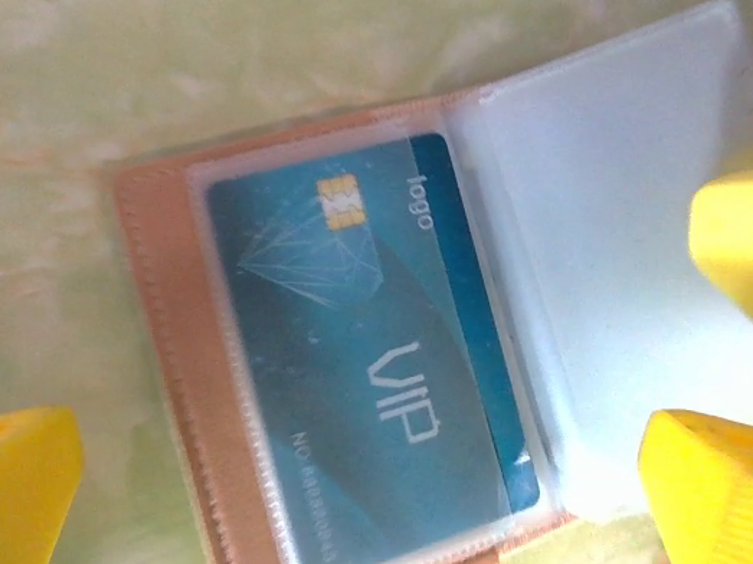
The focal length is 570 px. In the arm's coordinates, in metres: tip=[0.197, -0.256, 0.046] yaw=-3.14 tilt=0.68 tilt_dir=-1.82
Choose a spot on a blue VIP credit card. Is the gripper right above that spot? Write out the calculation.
Blue VIP credit card: pixel (383, 354)
Going straight down, the gripper lands at: (336, 382)
Error right in the picture: about 0.010 m
Error up in the picture: about 0.006 m
Picture right, in the arm's axes = (cos(yaw), sin(yaw)) = (cos(-3.14), sin(-3.14)) = (-1.000, -0.002)
Picture up, in the arm's axes = (-sin(yaw), cos(yaw)) = (0.002, -1.000)
Move = error right * picture right + error up * picture up = 0.010 * (-1.000, -0.002) + 0.006 * (0.002, -1.000) = (-0.010, -0.006) m
Goal = tip + move = (0.197, -0.256) + (-0.010, -0.006) = (0.187, -0.262) m
Distance to move = sqrt((-0.010)^2 + (-0.006)^2) = 0.012 m
Lined up (within 0.02 m)? 0.012 < 0.02, so yes
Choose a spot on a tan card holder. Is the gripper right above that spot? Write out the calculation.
Tan card holder: pixel (163, 351)
Going straight down, the gripper lands at: (336, 382)
Error right in the picture: about -0.036 m
Error up in the picture: about 0.006 m
Picture right, in the arm's axes = (cos(yaw), sin(yaw)) = (cos(-3.14), sin(-3.14)) = (-1.000, -0.002)
Picture up, in the arm's axes = (-sin(yaw), cos(yaw)) = (0.002, -1.000)
Move = error right * picture right + error up * picture up = -0.036 * (-1.000, -0.002) + 0.006 * (0.002, -1.000) = (0.036, -0.006) m
Goal = tip + move = (0.197, -0.256) + (0.036, -0.006) = (0.233, -0.262) m
Distance to move = sqrt(0.036^2 + (-0.006)^2) = 0.036 m
Lined up (within 0.02 m)? 0.036 >= 0.02, so no
